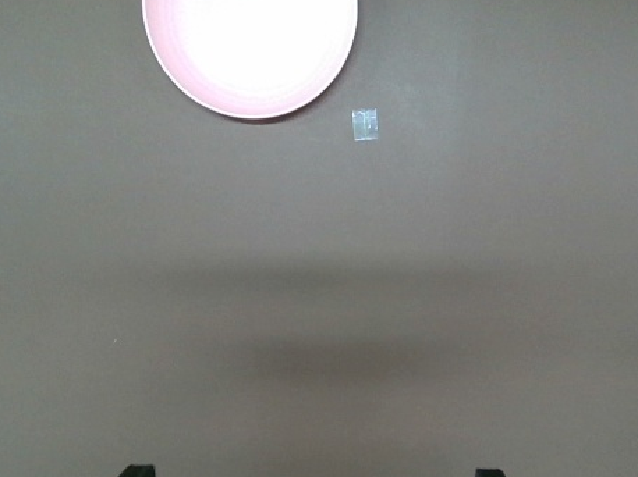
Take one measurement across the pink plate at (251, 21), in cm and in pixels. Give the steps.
True size ≈ 19.5 cm
Edges: (145, 27), (355, 27)
Size in the image = 355 - 145 = 210 px
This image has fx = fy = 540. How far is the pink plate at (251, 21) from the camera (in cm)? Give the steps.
Depth = focal length * true size / size in the image = 540 * 19.5 / 210 = 50.1 cm
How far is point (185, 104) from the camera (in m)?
0.533
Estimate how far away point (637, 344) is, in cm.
58.3
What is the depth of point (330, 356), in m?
0.582
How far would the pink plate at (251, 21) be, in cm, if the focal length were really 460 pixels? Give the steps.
Depth = focal length * true size / size in the image = 460 * 19.5 / 210 = 42.7 cm
